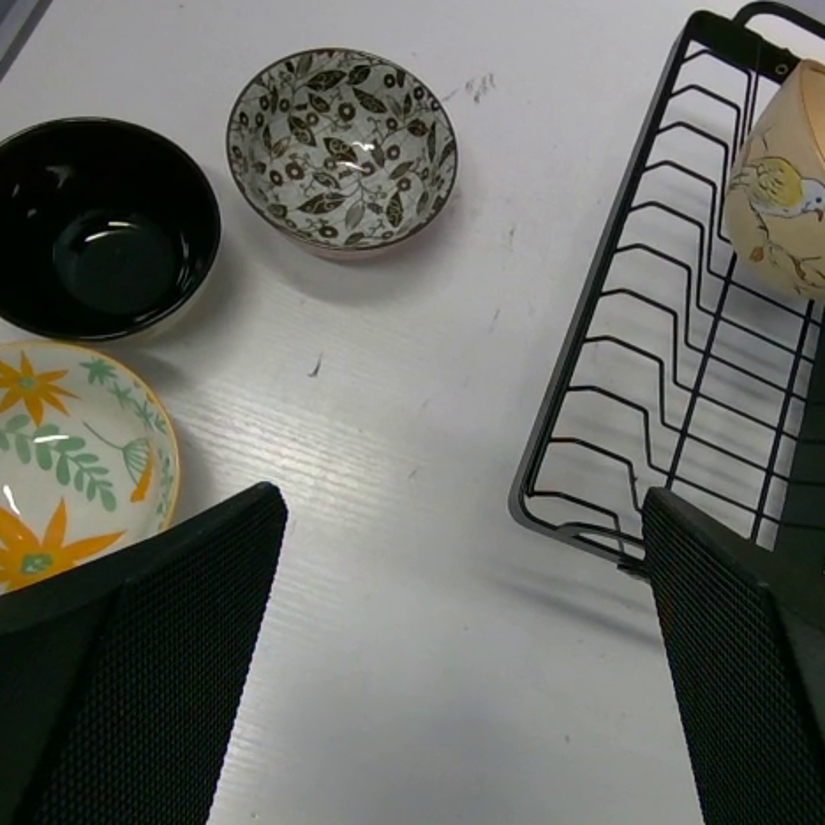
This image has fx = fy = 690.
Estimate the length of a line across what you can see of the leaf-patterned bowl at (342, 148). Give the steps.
Real span ≈ 11.7 cm
Edge pixels: (228, 150), (457, 150)
Apparent span = 457 − 228 = 229 px
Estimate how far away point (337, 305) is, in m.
0.39
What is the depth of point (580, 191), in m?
0.44
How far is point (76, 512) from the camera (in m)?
0.33
